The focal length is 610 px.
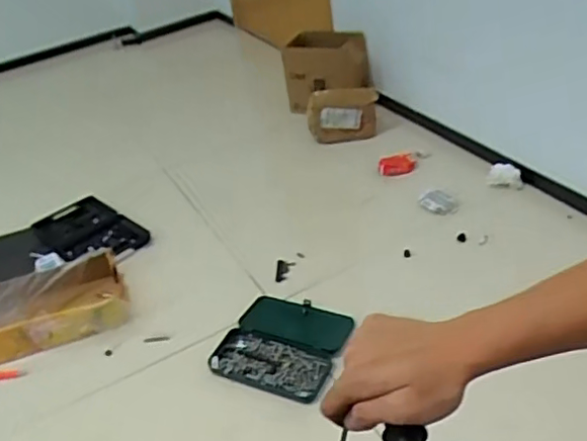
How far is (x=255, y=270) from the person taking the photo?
1.514m

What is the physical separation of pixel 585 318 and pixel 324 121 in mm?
1444

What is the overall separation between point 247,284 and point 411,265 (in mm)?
406

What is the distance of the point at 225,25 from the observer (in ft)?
7.515

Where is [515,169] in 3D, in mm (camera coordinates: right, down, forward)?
(593, -136, 1617)

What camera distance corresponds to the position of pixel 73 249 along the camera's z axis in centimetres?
162.0

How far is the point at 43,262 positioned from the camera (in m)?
1.540

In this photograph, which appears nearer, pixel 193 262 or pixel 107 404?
pixel 107 404

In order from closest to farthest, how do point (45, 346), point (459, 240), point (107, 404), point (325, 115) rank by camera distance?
point (107, 404) < point (45, 346) < point (459, 240) < point (325, 115)

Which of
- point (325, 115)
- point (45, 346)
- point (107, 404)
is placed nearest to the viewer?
point (107, 404)

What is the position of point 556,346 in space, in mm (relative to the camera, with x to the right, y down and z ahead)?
(182, 87, 420)

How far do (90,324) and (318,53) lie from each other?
0.985 meters

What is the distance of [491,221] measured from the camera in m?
1.561

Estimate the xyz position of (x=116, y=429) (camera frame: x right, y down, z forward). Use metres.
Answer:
(-0.343, 0.406, 1.176)

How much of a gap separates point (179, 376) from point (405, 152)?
0.916 meters

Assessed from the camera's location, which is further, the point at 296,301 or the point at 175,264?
the point at 175,264

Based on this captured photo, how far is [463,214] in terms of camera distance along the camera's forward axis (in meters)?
1.579

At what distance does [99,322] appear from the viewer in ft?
4.321

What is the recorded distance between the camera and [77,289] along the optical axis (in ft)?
4.683

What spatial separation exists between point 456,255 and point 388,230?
0.599ft

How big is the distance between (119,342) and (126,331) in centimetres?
2.7

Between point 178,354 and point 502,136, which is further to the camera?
point 502,136

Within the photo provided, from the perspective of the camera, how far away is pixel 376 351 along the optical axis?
1.475 feet
